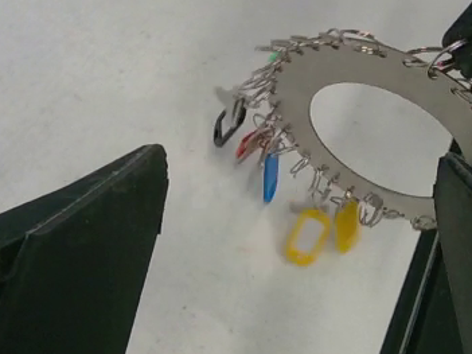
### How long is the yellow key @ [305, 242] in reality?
Approx. 4 cm.

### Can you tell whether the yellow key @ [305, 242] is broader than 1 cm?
Yes.

